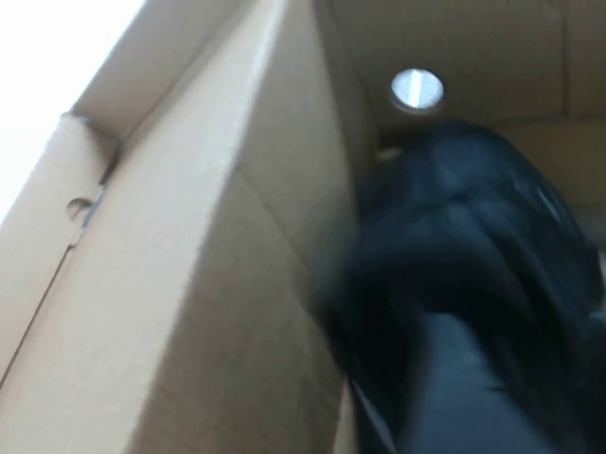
- Estimate the extra distance from the camera to the surface at (251, 61) compared with the surface at (161, 394). In cm, please. Number only.
= 8.3
- depth from camera for the dark shoe seen at (473, 246)
In cm, please. Number only.
= 21.5
- Quick one: depth of the surface at (291, 202) in cm? Number only.
= 23.7
- For my depth test, please say which of the surface at (476, 164) and the surface at (52, 179) is the farther object.
= surface at (52, 179)
- Distance from camera to the surface at (109, 224) minus distance to the surface at (79, 417): what is it in cm? Number only.
= 12.6
- Roughly how far is the dark shoe seen at (473, 246) from the surface at (251, 61) in the actual scene in cm? Number only.
= 11.7
- I need the actual distance from the surface at (109, 224) to the surface at (291, 202), not the on-screen one. In cm, please. Number only.
= 12.2
